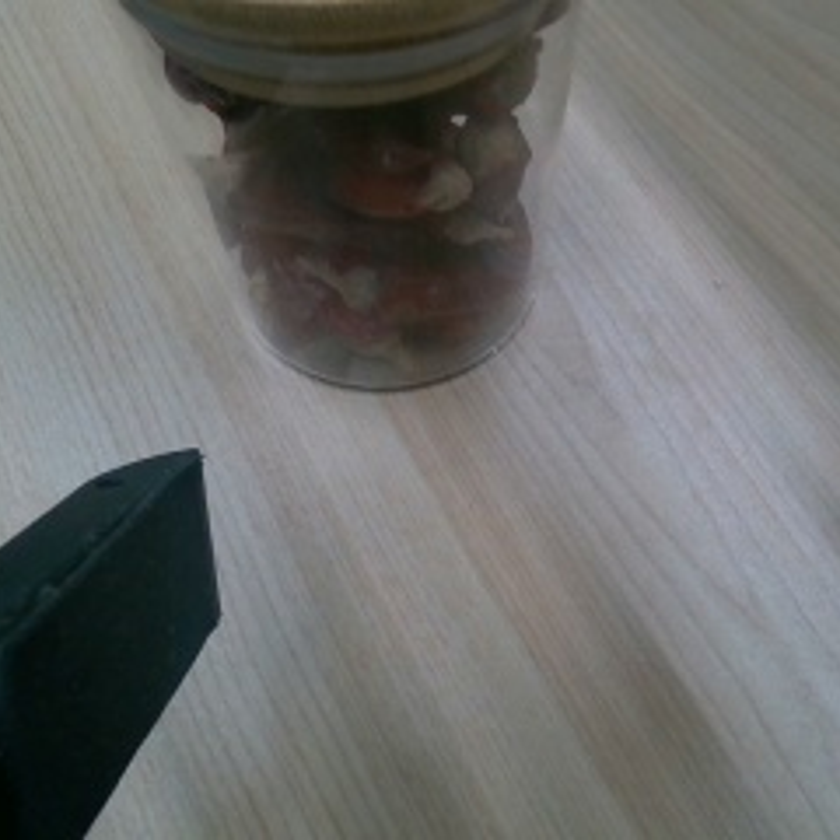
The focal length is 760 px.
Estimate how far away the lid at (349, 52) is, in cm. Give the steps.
True size ~ 3.7 cm
Endpoints: (169, 52), (505, 52)
Size in pixels = 505 - 169 = 336 px
Distance = focal length * true size / size in pixels = 760 * 3.7 / 336 = 8.4 cm
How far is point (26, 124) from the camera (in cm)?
17.4
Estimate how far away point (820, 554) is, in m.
0.14
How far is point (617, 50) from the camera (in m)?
0.19
